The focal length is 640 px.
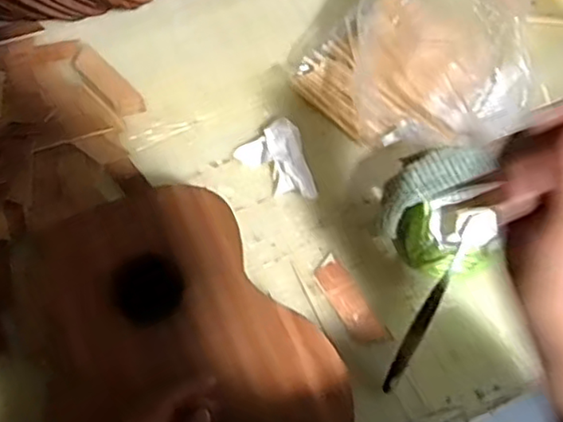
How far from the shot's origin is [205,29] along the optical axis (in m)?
0.82

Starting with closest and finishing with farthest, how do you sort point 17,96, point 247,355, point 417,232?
point 247,355 → point 417,232 → point 17,96

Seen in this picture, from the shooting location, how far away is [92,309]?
0.54 m

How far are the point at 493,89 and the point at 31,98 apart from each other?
1.741 ft

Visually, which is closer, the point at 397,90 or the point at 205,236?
the point at 205,236

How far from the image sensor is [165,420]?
449mm

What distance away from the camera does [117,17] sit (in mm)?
797

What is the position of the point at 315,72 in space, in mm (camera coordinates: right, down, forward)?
(40, -166, 769)

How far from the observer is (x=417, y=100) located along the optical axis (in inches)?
30.01

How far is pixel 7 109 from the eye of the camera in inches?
27.99

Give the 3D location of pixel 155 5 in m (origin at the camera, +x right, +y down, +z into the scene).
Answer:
(-0.165, -0.270, 0.818)

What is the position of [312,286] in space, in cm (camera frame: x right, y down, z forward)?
(3.1, 7.8, 67.2)

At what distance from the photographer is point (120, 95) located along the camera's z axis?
0.74 metres

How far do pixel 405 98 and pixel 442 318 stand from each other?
0.832 feet

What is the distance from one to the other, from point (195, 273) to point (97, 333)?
9.9cm

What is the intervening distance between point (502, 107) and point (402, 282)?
0.746 ft

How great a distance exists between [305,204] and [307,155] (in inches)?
2.71

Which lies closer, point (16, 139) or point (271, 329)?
point (271, 329)

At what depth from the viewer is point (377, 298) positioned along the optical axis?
685 millimetres

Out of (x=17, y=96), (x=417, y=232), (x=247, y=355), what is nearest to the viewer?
(x=247, y=355)

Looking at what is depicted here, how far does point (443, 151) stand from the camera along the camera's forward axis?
0.64 m

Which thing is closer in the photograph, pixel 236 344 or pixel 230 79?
pixel 236 344

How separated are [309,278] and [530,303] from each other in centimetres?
29.6
